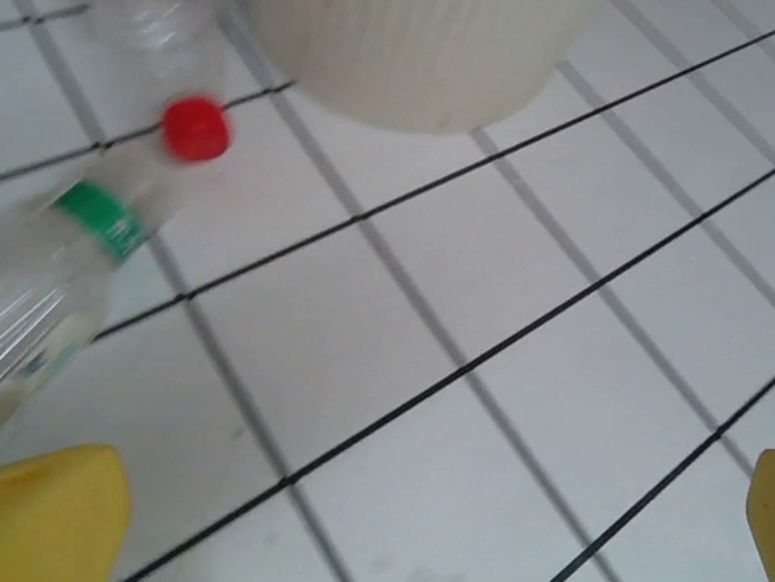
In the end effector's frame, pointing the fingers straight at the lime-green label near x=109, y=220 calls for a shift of 13.7 cm to the left and 3.5 cm down.
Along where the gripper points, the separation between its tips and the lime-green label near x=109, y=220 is 17.3 cm.
